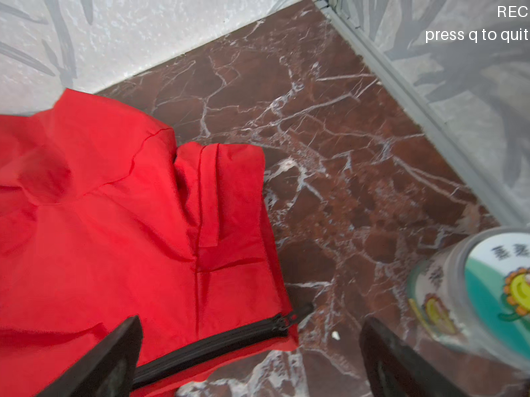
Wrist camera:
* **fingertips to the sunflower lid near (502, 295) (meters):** 0.171
